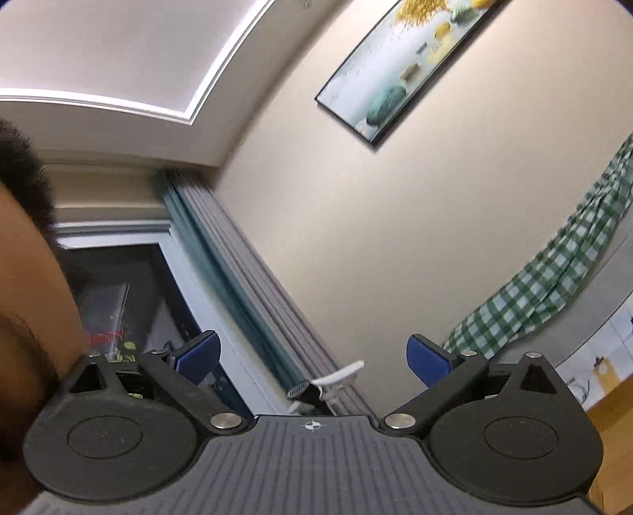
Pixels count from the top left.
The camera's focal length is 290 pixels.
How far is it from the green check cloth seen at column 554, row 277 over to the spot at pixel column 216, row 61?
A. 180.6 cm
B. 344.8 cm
A.
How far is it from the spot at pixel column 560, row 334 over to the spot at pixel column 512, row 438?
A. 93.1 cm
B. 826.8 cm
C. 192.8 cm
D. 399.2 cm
A.
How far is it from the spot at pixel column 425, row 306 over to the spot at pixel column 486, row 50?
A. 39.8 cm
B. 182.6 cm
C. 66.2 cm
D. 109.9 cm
D.
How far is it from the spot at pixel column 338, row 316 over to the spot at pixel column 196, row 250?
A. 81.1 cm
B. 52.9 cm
A.
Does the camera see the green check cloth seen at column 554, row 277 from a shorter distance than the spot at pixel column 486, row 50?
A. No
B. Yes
B.
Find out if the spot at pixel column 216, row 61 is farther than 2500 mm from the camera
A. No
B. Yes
A.
